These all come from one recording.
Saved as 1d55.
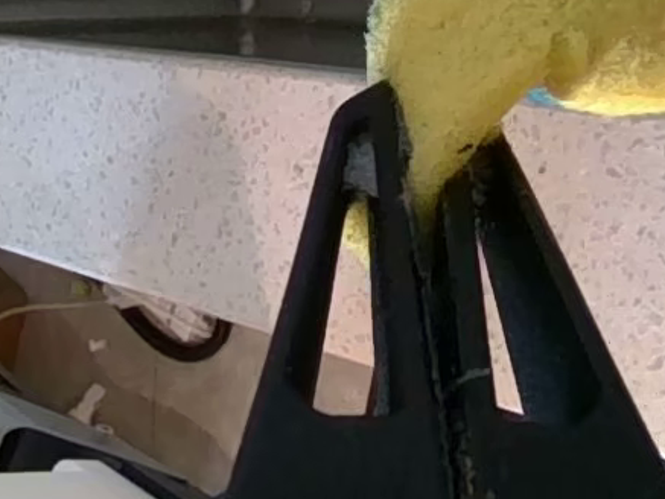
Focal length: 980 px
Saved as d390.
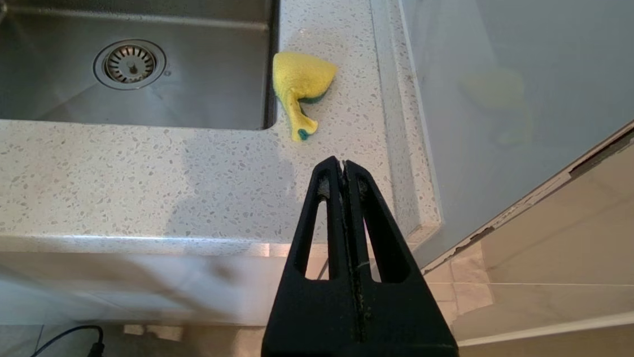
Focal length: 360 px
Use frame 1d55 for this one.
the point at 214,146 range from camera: 39.4 cm
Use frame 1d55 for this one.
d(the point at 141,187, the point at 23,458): 18.4 cm
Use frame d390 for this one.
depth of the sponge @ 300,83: 30.3 cm
